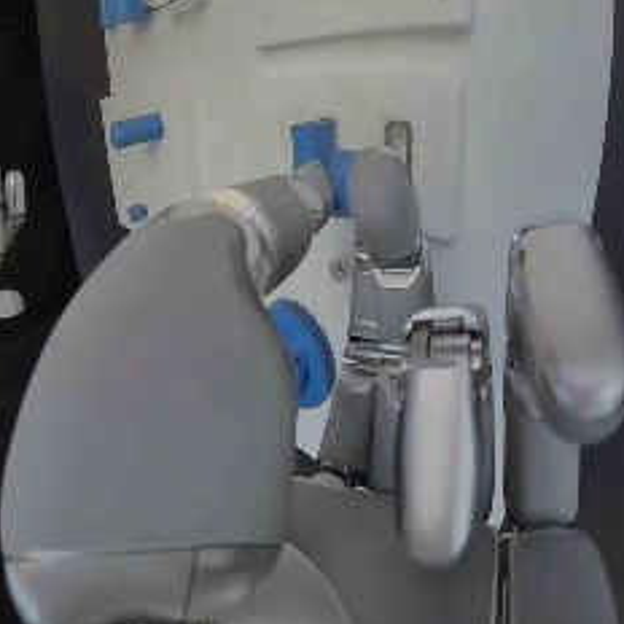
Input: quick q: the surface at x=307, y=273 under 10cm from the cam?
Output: No.
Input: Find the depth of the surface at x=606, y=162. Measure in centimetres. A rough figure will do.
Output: 10
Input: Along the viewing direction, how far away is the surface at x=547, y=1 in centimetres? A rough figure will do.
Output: 9
